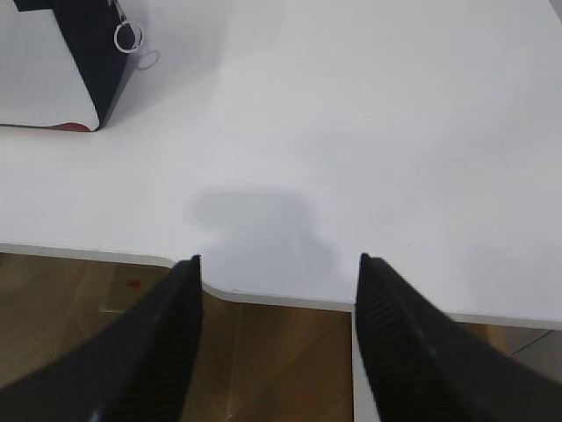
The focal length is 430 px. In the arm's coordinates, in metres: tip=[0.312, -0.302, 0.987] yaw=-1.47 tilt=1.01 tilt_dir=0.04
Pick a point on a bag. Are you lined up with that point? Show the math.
Bag: at (63, 53)
Where the gripper would land, going straight down: (245, 395)
Offset right in the image: about -0.153 m
Offset up in the image: about 0.237 m
Image right, in the arm's axes = (cos(yaw), sin(yaw)) = (cos(-1.47), sin(-1.47)) = (0.101, -0.995)
Image up, in the arm's axes = (-sin(yaw), cos(yaw)) = (0.995, 0.101)
Move = offset right * image right + offset up * image up = -0.153 * (0.101, -0.995) + 0.237 * (0.995, 0.101) = (0.220, 0.176) m
Target = tip + move = (0.312, -0.302) + (0.220, 0.176) = (0.532, -0.126) m
Length of the move = sqrt(0.220^2 + 0.176^2) = 0.282 m
Lined up (within 0.02 m)? 0.282 >= 0.02, so no
